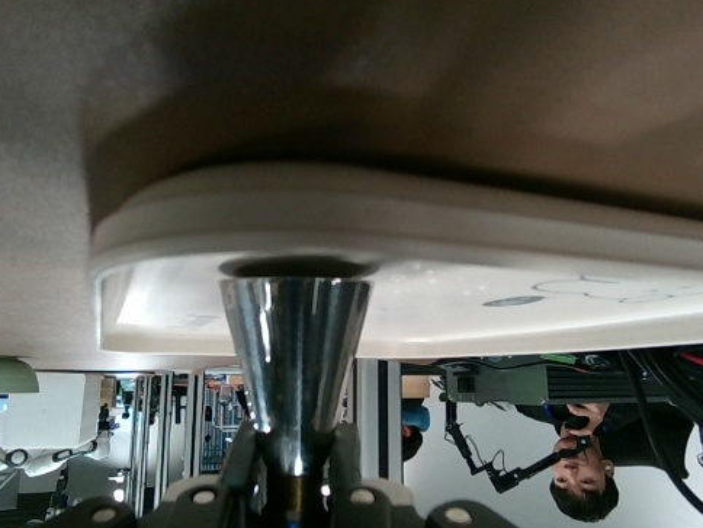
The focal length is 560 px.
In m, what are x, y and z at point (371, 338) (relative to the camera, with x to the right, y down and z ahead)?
(0.012, 0.048, 0.368)

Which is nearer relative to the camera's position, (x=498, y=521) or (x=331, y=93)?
(x=331, y=93)

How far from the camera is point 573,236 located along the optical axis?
0.283ft

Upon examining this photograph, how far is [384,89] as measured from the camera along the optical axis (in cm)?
6.2

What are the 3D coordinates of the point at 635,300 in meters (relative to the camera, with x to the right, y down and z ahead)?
(0.101, 0.013, 0.203)

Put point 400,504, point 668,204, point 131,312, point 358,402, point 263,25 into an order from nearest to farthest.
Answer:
point 263,25
point 668,204
point 400,504
point 131,312
point 358,402

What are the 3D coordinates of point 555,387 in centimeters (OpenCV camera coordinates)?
(16.8, 10.2, 47.0)

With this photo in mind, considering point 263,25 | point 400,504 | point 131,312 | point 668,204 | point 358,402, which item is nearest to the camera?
point 263,25

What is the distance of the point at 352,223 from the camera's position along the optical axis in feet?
0.24

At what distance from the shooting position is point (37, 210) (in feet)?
0.34

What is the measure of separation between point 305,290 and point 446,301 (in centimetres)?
9.9

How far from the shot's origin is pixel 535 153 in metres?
0.08

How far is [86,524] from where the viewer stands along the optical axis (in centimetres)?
10.5

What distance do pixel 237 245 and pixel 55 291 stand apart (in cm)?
15.3

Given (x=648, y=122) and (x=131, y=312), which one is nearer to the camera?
(x=648, y=122)

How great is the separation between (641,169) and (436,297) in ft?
0.38

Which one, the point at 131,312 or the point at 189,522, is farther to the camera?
the point at 131,312

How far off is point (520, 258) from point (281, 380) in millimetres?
66

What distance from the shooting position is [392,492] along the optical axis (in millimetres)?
131

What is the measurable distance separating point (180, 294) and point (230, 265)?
0.211 ft

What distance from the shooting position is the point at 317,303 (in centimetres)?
12.3

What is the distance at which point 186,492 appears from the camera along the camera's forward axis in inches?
4.73

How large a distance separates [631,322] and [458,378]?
1.061 feet
